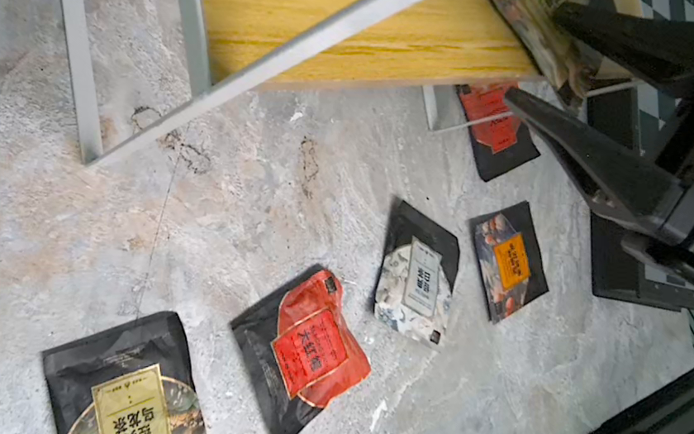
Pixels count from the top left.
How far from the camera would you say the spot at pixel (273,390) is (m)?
about 0.352 metres
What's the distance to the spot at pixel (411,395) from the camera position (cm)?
about 43.6 centimetres
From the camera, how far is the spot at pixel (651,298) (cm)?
about 60.2 centimetres
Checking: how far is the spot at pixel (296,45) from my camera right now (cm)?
about 12.7 centimetres
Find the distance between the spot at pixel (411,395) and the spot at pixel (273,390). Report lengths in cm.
about 12.6 centimetres
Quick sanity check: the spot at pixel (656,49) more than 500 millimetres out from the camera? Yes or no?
no
